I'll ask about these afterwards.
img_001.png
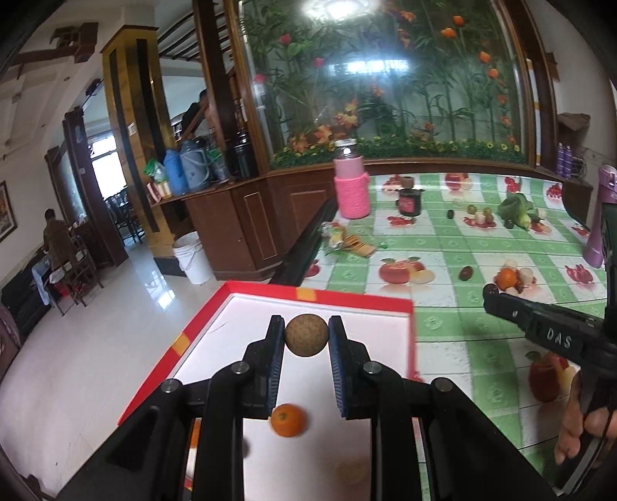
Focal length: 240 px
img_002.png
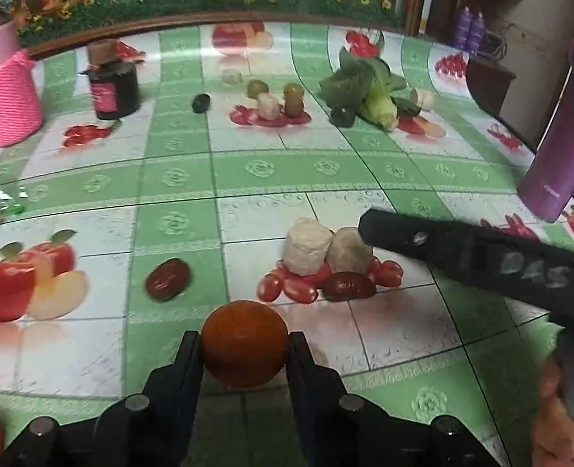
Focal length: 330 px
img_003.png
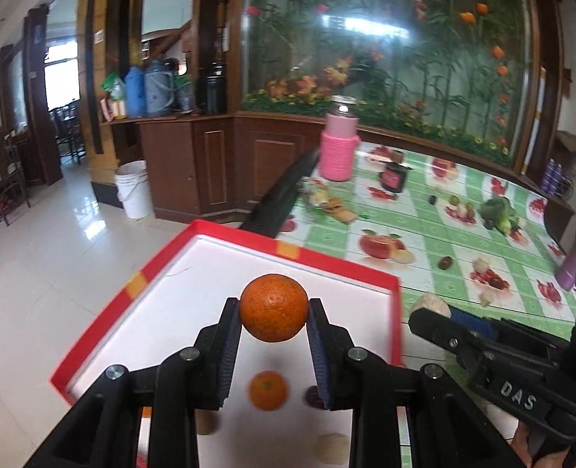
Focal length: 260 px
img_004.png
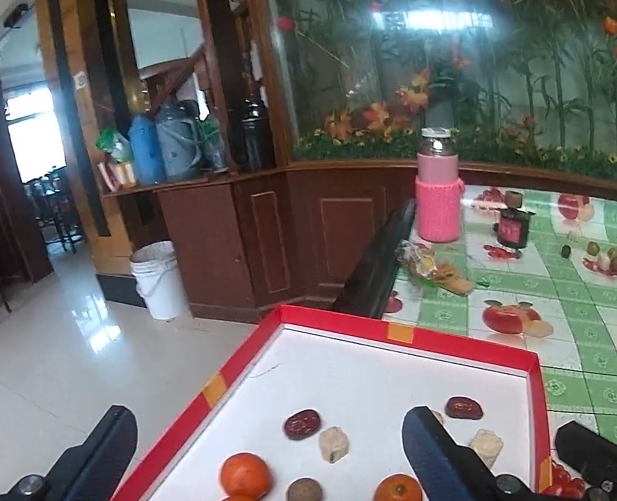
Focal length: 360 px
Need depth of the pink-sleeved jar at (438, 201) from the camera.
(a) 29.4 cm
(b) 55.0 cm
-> b
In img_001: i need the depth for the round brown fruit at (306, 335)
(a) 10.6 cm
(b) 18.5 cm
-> a
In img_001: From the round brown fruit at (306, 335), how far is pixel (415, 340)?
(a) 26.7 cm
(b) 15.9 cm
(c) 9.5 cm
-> b
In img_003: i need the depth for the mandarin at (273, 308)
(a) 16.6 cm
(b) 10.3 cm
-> b
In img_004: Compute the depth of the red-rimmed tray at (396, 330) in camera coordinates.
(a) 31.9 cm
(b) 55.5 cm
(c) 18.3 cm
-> a
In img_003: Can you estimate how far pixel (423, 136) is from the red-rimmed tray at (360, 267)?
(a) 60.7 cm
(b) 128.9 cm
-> b
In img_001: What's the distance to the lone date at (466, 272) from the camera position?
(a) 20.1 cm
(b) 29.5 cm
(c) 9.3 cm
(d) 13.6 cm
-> b
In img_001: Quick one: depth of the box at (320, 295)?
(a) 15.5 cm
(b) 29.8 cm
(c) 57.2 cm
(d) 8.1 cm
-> b
